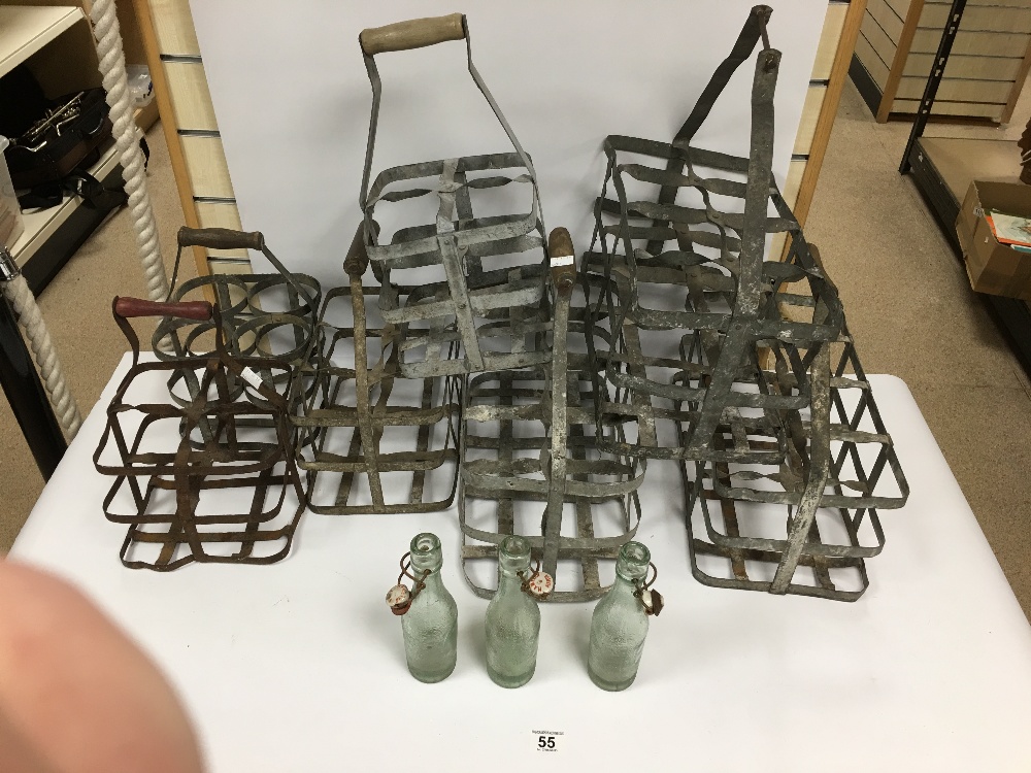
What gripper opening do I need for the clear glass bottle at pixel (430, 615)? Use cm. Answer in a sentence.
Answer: Measured across, the clear glass bottle at pixel (430, 615) comes to 6 cm.
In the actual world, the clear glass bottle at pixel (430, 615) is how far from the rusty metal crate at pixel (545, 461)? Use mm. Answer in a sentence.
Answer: The distance of the clear glass bottle at pixel (430, 615) from the rusty metal crate at pixel (545, 461) is about 217 mm.
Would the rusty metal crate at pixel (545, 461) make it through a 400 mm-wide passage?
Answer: yes
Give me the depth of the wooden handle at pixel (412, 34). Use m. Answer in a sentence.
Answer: From the viewpoint of this photo, the wooden handle at pixel (412, 34) is 1.16 m away.
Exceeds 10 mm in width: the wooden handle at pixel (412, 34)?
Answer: yes
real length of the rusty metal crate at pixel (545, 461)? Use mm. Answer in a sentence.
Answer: Judging from the image, the rusty metal crate at pixel (545, 461) is about 428 mm long.
